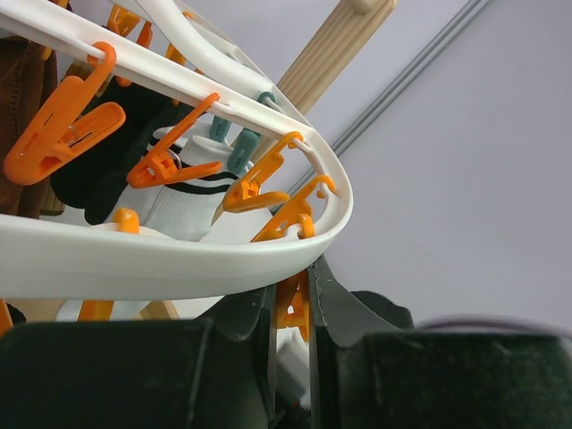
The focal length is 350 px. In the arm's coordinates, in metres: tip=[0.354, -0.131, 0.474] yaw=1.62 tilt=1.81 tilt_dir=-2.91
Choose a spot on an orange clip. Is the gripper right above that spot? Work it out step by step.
Orange clip: pixel (164, 173)
Going straight down, the gripper lands at: (292, 259)
Error right in the image: about -0.065 m
Error up in the image: about 0.050 m
Image right, in the arm's axes = (cos(yaw), sin(yaw)) = (cos(1.62), sin(1.62)) = (-0.049, 0.999)
Image up, in the arm's axes = (-sin(yaw), cos(yaw)) = (-0.999, -0.049)
Move = error right * image right + error up * image up = -0.065 * (-0.049, 0.999) + 0.050 * (-0.999, -0.049) = (-0.047, -0.067) m
Goal = tip + move = (0.354, -0.131) + (-0.047, -0.067) = (0.307, -0.198) m
Length of the move = sqrt((-0.047)^2 + (-0.067)^2) = 0.082 m
Lined up (within 0.02 m)? 0.082 >= 0.02, so no
